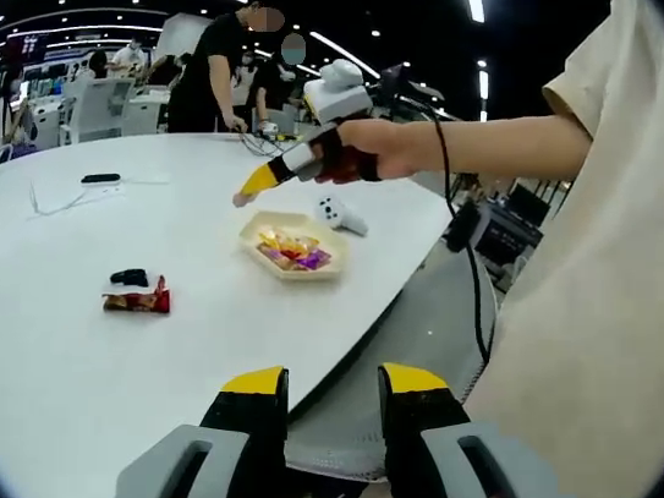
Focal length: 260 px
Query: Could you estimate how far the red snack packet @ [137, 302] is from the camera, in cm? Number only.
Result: 25.1
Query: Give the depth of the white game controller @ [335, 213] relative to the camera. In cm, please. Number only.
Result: 62.9
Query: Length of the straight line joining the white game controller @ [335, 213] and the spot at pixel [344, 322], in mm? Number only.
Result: 315
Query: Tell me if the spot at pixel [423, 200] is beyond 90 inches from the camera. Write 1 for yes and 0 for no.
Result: 0
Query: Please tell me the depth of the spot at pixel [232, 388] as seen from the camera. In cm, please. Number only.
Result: 8.4
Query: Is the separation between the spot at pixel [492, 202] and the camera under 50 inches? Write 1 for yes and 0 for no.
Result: 0
